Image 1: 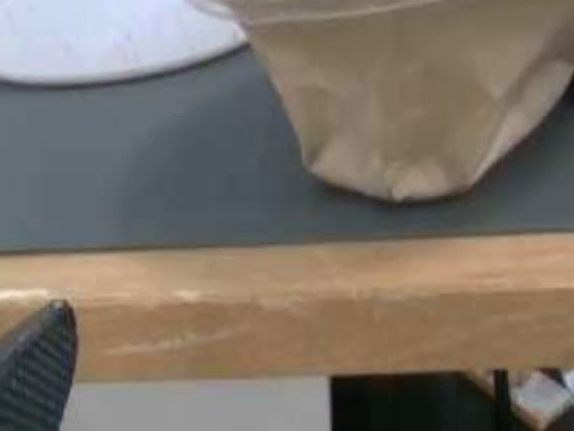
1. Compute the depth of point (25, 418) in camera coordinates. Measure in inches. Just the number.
3.8
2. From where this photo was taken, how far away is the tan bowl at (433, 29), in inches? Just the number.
7.1
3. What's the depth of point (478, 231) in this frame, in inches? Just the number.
8.4
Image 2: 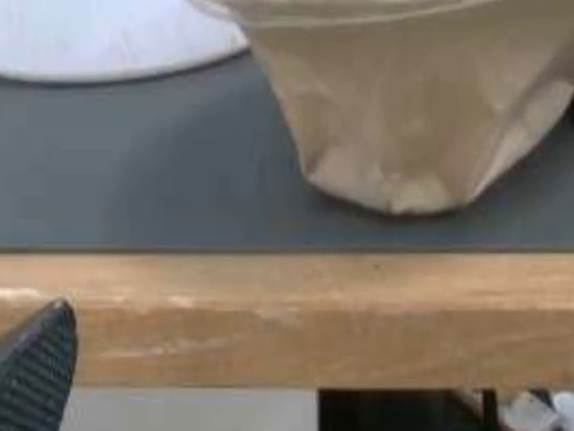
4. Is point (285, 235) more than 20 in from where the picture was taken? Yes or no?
No
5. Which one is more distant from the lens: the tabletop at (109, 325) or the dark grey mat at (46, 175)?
dark grey mat
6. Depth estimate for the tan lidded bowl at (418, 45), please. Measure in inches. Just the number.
7.0
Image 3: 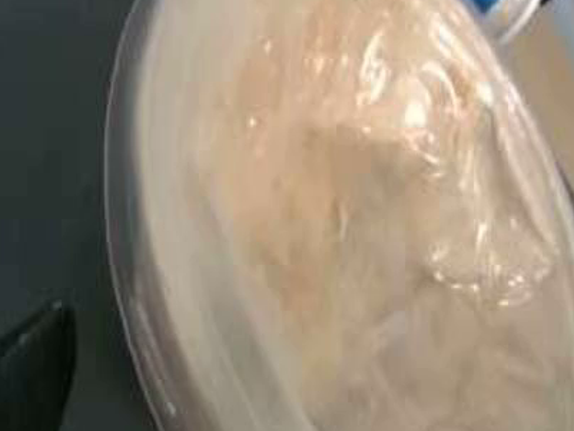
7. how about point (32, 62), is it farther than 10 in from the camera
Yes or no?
No
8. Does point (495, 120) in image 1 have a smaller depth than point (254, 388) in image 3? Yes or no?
No
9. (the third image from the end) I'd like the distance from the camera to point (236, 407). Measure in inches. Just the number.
41.3
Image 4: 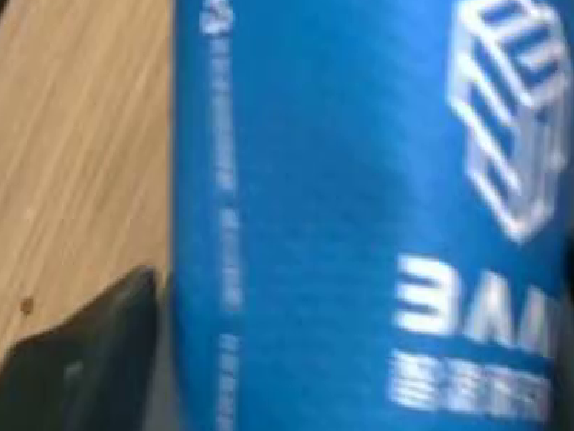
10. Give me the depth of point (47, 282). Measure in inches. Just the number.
9.7
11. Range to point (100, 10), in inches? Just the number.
10.7
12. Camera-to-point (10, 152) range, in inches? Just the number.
10.9
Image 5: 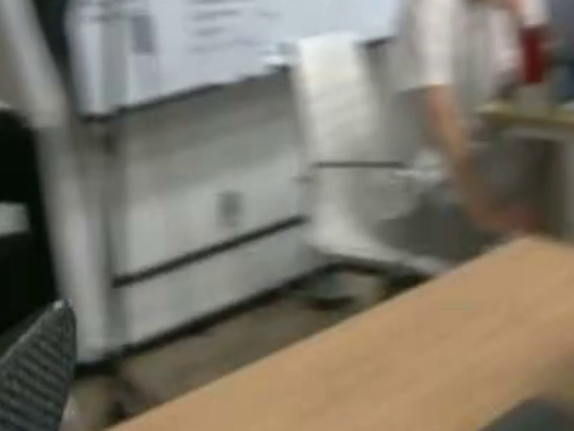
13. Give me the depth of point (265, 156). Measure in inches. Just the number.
112.2
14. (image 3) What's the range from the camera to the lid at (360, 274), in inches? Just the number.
8.0
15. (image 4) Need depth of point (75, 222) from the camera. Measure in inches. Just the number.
9.7
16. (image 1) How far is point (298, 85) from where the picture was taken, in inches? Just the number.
8.4
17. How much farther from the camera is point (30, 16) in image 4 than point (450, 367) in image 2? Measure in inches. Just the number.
3.8
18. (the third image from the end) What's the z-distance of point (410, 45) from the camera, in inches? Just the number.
8.9
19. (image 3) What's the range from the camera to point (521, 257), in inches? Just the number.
9.6
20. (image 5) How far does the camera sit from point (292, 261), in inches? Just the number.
117.5
